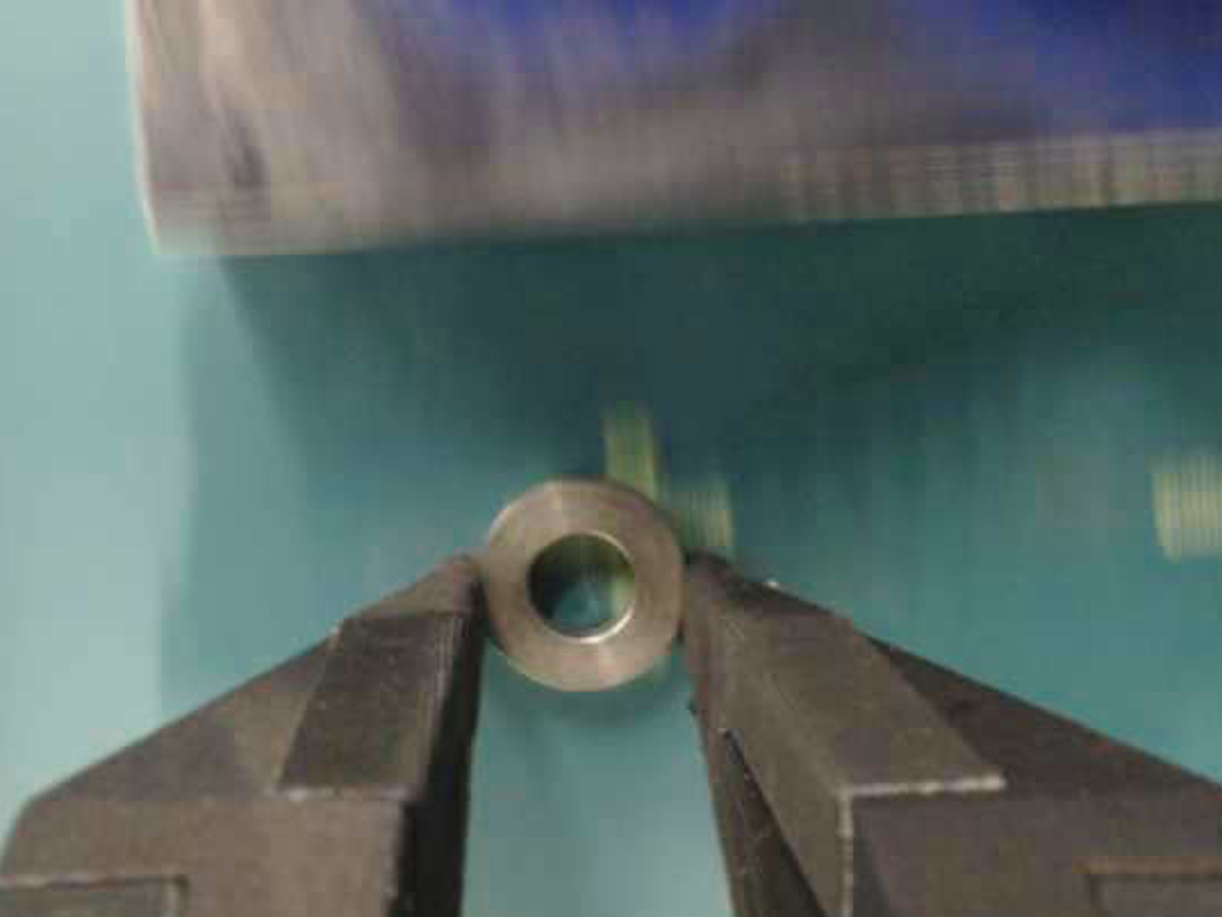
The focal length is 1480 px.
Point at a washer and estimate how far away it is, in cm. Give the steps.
Position in the image: (588, 656)
Edges: (577, 480), (588, 691)
Apparent size = sqrt((588 - 577)^2 + (691 - 480)^2) = 211 px
Physical size: about 2.3 cm
Depth = focal length * physical size / apparent size = 1480 * 2.3 / 211 = 16.1 cm
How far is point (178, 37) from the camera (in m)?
0.132
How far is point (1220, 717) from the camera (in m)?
0.168
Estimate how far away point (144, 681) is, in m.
0.169
